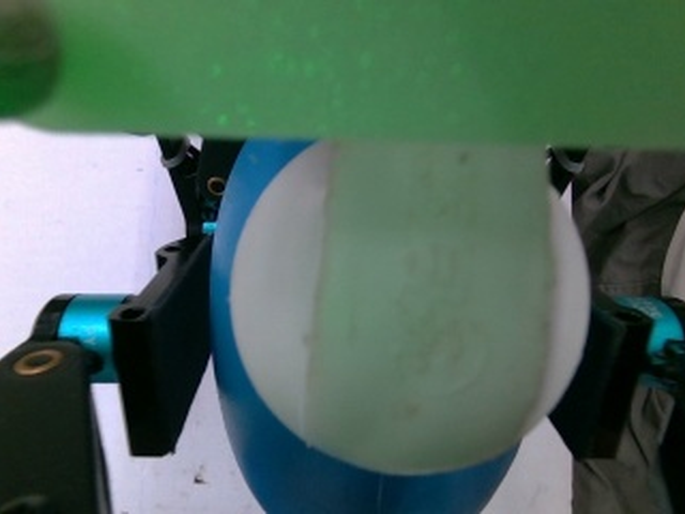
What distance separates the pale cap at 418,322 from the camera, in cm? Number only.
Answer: 6
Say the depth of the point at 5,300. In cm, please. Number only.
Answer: 33
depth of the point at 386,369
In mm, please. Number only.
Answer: 59
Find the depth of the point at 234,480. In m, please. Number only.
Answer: 0.32
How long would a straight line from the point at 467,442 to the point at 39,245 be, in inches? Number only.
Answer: 14
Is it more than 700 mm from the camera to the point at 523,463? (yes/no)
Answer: No
